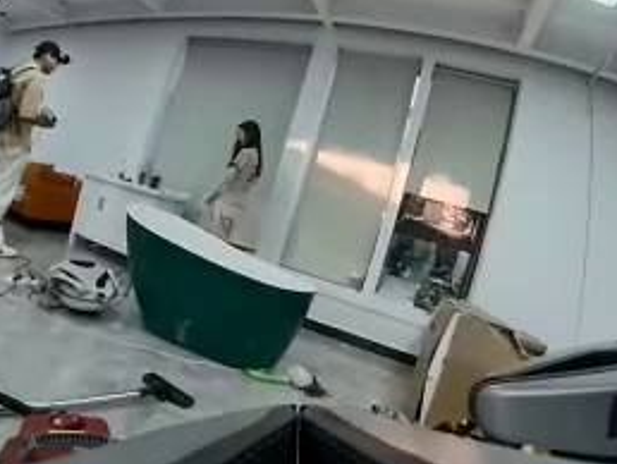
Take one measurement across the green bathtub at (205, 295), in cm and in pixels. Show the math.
Actual size ~ 103.7 cm
Endpoints: (130, 258), (293, 338)
Size in the image = sqrt((293 - 130)**2 + (338 - 258)**2) = 182 px
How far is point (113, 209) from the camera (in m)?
3.20
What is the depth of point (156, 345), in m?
1.87
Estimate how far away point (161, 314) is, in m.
1.95
